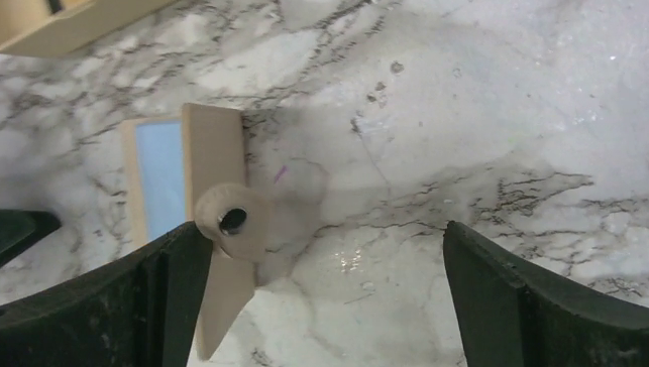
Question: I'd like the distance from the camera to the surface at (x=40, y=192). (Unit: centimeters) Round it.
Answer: 31 cm

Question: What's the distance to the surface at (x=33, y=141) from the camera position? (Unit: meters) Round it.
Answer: 0.31 m

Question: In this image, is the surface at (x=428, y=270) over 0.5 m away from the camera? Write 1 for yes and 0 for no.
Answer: 0

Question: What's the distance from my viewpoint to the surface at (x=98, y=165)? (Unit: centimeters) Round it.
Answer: 29 cm

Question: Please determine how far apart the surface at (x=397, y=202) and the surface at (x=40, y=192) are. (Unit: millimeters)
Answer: 253 mm

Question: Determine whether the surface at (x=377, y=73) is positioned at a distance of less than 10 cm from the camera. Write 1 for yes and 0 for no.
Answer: 0

